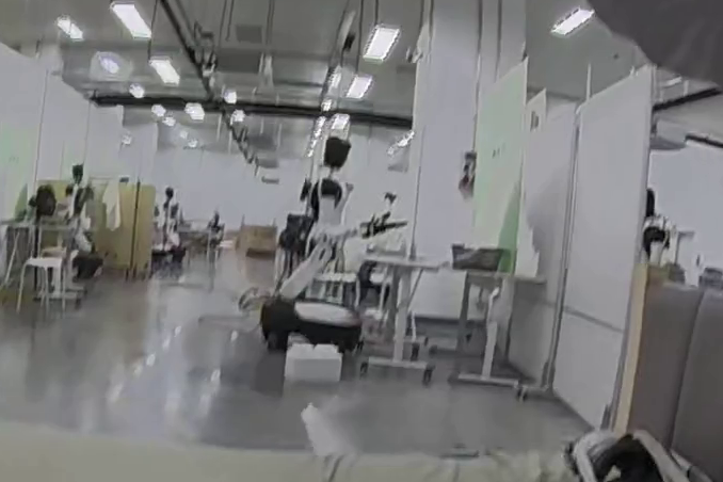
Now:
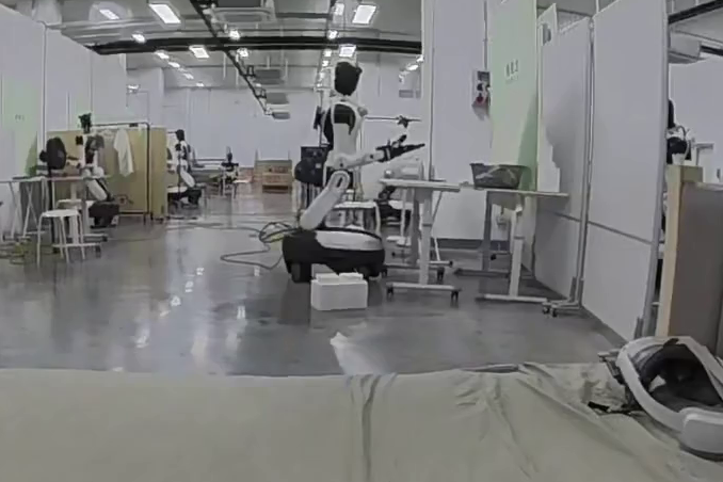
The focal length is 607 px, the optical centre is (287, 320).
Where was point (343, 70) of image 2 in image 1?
[334, 144]
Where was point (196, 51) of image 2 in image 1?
[192, 111]
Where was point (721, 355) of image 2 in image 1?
[675, 450]
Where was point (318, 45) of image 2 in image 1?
[312, 114]
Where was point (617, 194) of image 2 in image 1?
[593, 282]
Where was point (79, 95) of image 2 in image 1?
[73, 144]
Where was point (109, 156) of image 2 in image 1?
[97, 208]
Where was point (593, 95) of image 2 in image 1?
[575, 183]
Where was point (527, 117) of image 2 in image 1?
[509, 201]
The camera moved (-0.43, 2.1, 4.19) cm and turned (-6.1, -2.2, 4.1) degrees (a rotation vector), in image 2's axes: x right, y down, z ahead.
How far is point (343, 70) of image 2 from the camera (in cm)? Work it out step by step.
In image 1: (334, 144)
Lens distortion: too large to triangulate
Depth by eye: about 408.4 cm
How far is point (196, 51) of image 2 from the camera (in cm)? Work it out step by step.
In image 1: (192, 111)
Lens distortion: too large to triangulate
Depth by eye: about 687.5 cm
